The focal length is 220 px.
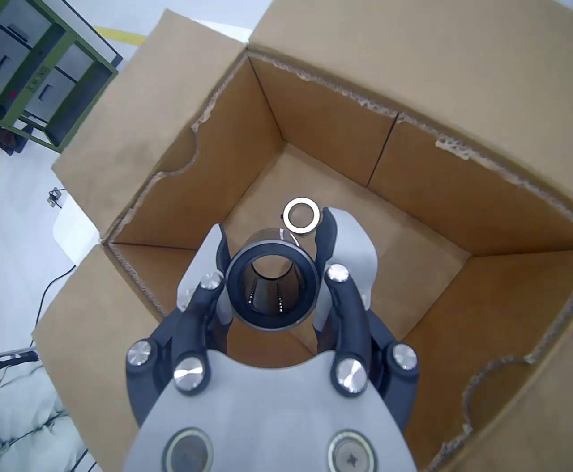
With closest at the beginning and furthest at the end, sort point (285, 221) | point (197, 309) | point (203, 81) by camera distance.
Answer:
point (197, 309), point (203, 81), point (285, 221)

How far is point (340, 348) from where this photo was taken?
6.1 cm

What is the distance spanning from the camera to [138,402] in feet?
0.19

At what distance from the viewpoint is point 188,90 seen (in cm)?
19.5

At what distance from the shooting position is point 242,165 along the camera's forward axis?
0.913ft

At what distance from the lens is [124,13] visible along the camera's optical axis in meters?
1.69

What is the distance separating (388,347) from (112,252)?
0.23m

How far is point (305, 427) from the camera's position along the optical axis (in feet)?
0.16

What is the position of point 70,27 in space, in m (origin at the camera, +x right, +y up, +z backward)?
(-1.084, 1.066, -0.976)

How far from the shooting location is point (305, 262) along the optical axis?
10.1cm

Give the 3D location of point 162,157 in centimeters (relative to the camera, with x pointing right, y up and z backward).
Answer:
(-10.5, 6.6, -19.5)

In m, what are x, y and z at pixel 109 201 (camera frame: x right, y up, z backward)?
(-0.162, 0.027, -0.203)

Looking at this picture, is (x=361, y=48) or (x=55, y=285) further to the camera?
(x=55, y=285)

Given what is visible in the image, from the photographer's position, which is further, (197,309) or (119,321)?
(119,321)

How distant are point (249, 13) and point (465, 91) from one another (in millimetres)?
1800

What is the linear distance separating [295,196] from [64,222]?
507 mm

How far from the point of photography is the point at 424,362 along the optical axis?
20.0 centimetres

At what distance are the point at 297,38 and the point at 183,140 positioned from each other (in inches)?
5.16

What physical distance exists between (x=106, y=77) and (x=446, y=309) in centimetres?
181.1

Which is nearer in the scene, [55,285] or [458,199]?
[458,199]

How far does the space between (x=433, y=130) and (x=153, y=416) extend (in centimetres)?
19.7

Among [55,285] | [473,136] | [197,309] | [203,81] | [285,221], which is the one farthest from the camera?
[55,285]

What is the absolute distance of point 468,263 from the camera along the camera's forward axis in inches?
9.24
